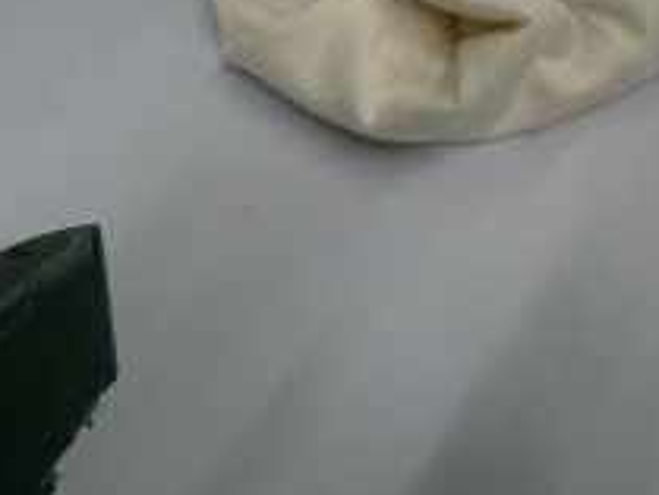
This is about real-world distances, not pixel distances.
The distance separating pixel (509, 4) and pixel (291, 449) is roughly 4.3 in.
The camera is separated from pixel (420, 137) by 6.5 in.
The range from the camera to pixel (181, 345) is 5.6 in.
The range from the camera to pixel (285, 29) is 6.7 in.
